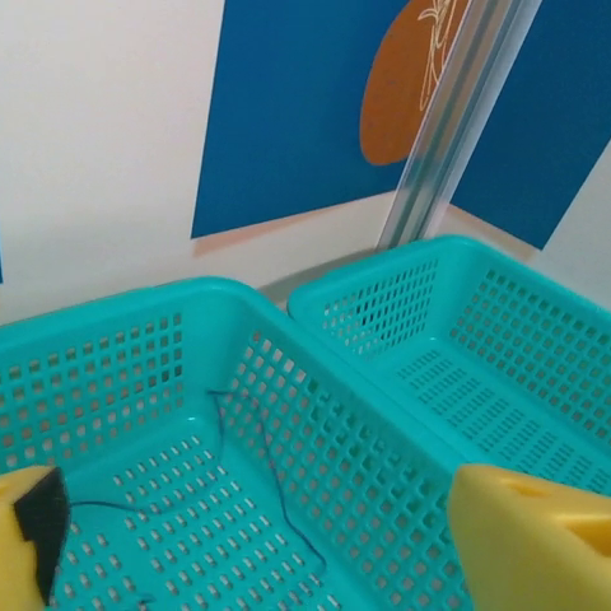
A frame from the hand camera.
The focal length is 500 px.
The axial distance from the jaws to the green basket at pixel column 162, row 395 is 22 cm.
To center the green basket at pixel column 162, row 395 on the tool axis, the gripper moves 6 cm left and 13 cm down.
